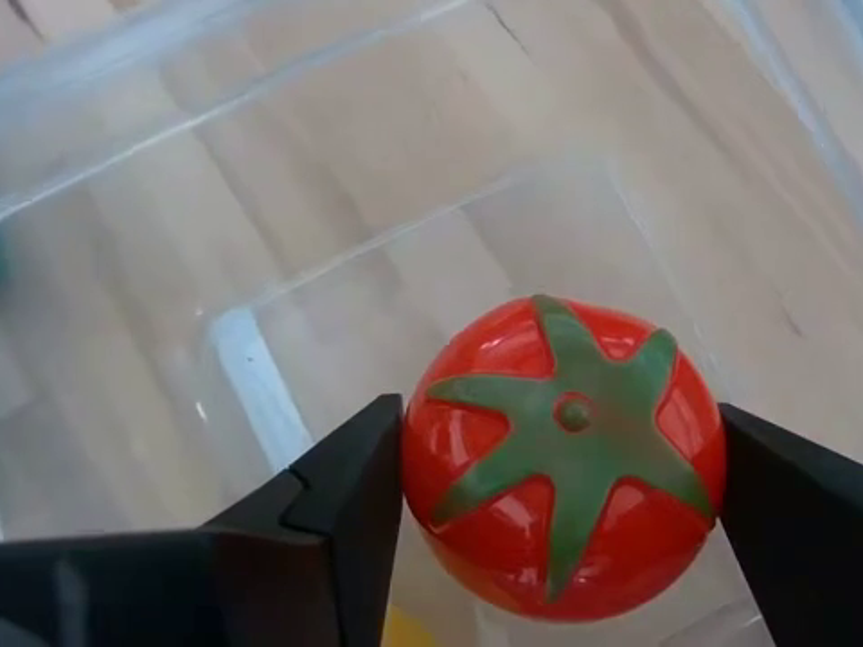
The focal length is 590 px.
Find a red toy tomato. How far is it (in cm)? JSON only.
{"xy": [565, 446], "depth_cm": 8.3}
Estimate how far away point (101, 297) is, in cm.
15.3
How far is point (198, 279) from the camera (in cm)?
15.3
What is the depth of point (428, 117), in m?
0.158
